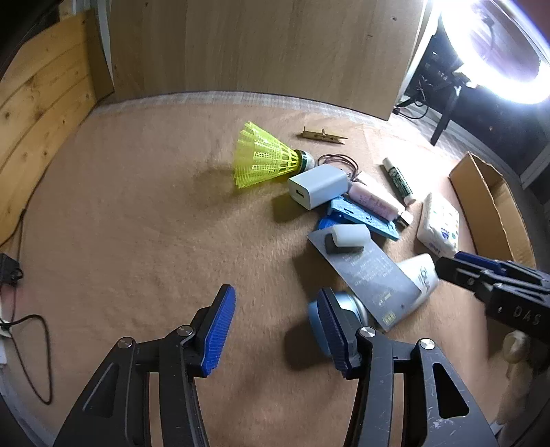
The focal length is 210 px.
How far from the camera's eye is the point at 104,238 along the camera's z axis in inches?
6.29

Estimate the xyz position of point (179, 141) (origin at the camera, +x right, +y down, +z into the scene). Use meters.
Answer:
(-0.120, -0.115, 0.226)

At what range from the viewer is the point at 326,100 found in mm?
298

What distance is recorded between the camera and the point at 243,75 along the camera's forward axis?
0.258m

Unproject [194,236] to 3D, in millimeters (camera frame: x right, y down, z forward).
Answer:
(-71, 2, 174)

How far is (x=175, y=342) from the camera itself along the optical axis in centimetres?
6.7

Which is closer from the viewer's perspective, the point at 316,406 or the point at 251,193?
the point at 316,406

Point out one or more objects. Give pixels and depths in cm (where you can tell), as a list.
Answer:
- blue cap [354, 309]
- white charger [317, 186]: 17.5 cm
- yellow shuttlecock [263, 160]: 17.9 cm

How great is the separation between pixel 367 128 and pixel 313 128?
102 millimetres

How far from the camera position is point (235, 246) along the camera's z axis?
0.175 m

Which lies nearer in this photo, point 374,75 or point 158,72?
point 158,72

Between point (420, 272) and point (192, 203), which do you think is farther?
point (192, 203)

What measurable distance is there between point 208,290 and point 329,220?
0.380 ft

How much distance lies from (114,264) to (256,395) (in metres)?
0.165

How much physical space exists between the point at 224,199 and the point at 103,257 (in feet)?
0.446

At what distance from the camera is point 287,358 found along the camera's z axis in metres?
0.139

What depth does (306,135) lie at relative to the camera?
250 mm

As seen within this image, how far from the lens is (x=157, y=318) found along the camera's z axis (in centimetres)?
13.9
